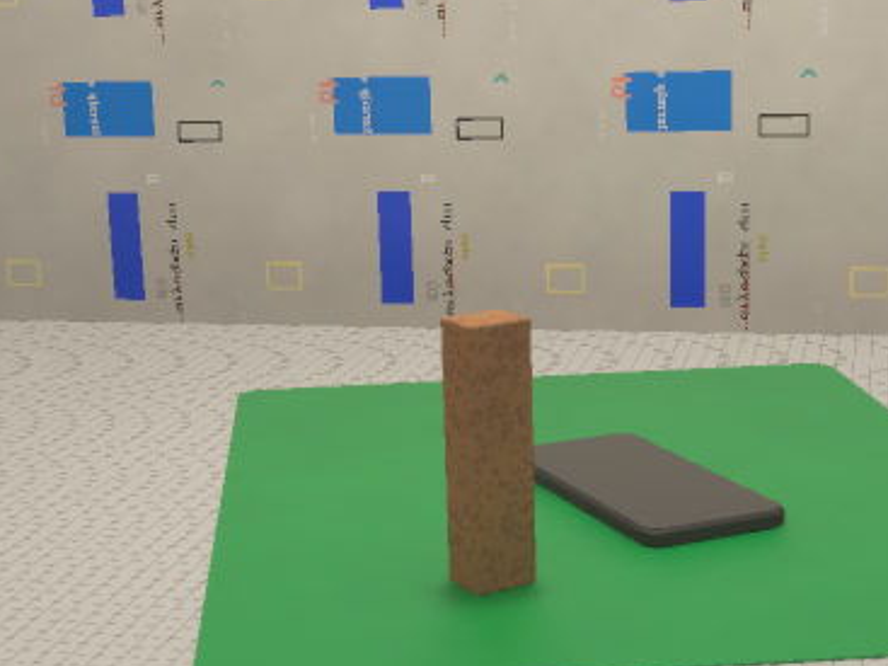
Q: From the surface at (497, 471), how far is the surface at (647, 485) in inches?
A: around 5.1 in
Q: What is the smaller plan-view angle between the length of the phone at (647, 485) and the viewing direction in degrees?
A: around 22 degrees
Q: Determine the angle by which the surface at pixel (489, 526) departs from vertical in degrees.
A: around 0 degrees
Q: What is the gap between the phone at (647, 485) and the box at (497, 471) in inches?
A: around 2.2 in
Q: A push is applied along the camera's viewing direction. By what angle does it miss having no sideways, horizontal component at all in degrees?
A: around 78 degrees
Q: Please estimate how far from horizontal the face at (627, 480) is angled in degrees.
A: around 0 degrees
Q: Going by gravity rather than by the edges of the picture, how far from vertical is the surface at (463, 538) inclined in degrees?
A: around 0 degrees
